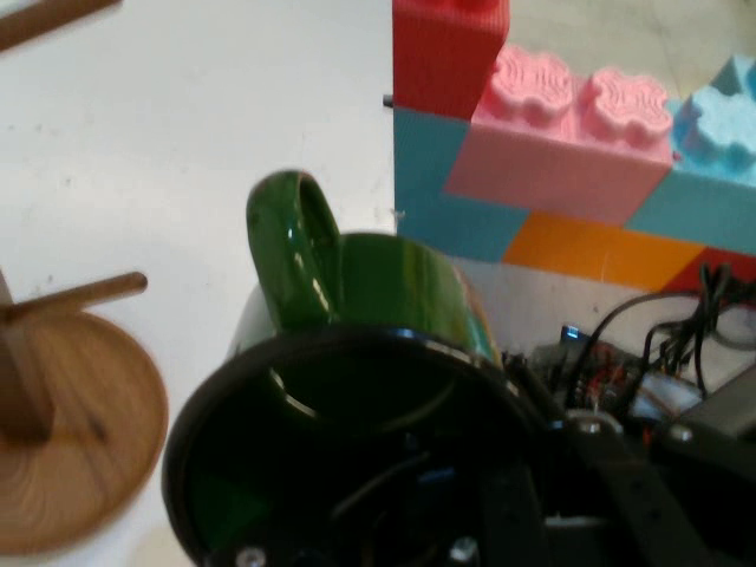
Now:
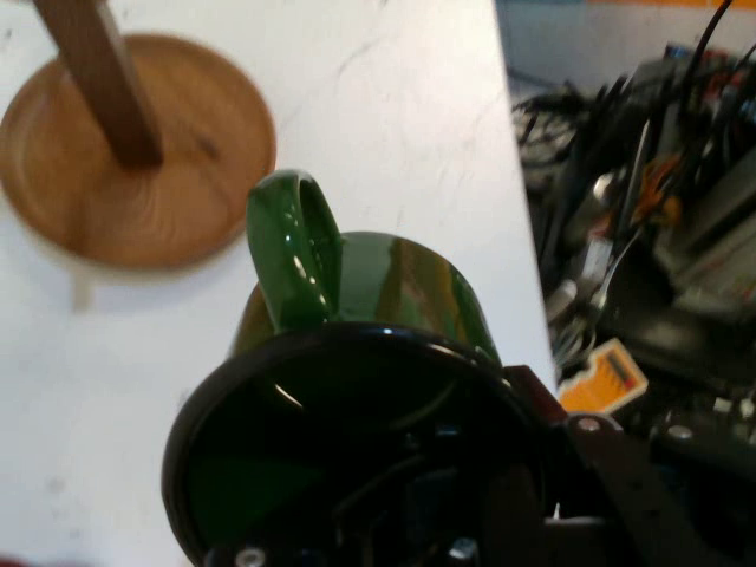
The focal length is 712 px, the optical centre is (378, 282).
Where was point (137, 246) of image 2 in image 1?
[1, 527]
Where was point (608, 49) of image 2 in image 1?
[517, 308]
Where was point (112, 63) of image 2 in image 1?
[12, 374]
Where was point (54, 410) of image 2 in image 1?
out of view
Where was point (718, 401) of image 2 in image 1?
out of view
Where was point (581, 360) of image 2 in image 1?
out of view
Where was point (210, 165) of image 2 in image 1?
[96, 447]
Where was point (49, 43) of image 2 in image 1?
out of view
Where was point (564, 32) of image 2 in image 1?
[478, 287]
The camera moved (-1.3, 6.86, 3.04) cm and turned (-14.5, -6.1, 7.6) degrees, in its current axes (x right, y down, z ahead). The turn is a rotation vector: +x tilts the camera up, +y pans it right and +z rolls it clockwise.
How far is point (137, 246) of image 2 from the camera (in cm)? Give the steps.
In image 1: (1, 527)
Lens distortion: small
With the camera's turn undone = (1, 527) rotated by (14.5, 6.1, -7.6) degrees = (132, 369)
Shift in y = 369 − 246 = 123 px
Pixels from centre = 369 − 282 = 87 px
Depth = (focal length × move down − pixels from centre × move ahead) ÷ shift = (712 × 6.86 − 87 × 3.04) ÷ 123 = (4884.32 − 264.48) ÷ 123 = 4619.84 ÷ 123 = 37.6 cm
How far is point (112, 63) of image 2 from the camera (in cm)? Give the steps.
In image 1: (12, 374)
Lens distortion: small
With the camera's turn undone = (12, 374) rotated by (14.5, 6.1, -7.6) degrees = (108, 234)
Shift in y = 234 − 63 = 171 px
Pixels from centre = 234 − 282 = -48 px
Depth = (focal length × move down − pixels from centre × move ahead) ÷ shift = (712 × 6.86 − (-48) × 3.04) ÷ 171 = (4884.32 − (-145.92)) ÷ 171 = 5030.24 ÷ 171 = 29.4 cm
